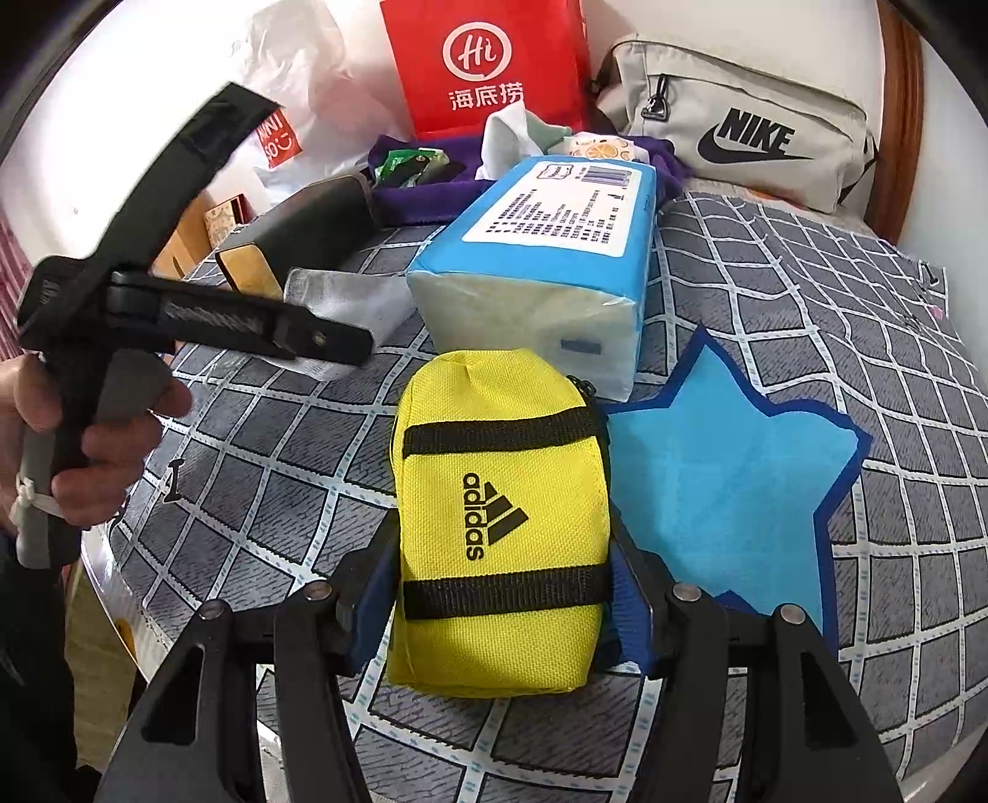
Q1. If we moved the blue star instead of the camera, which way sideways would it need to go to be horizontally centred in the photo?
A1. Left.

Q2. To drag the purple towel @ (430, 202) across to the blue star, does it go up or down in the image?
A2. Down.

Q3. From where the camera sits, is the purple towel @ (430, 202) closer or farther than the yellow bag @ (499, 447)?
A3. Farther.

Q4. To get the blue star to the white plastic bag @ (327, 138), which way does it have to go in the frame: down or up?
A4. Up.

Q5. The white plastic bag @ (327, 138) is the target. Does the blue star need to go farther from the camera or closer to it to reach it? Answer with one word.
A5. Farther.

Q6. Centring the white plastic bag @ (327, 138) horizontally in the frame: does it need to travel right or left?
A6. Right.

Q7. Which side of the blue star is the yellow bag @ (499, 447) on in the image, left or right?
A7. Left.

Q8. The purple towel @ (430, 202) stays put; if you carried the blue star there, would you move it right or left across the image?
A8. Left.

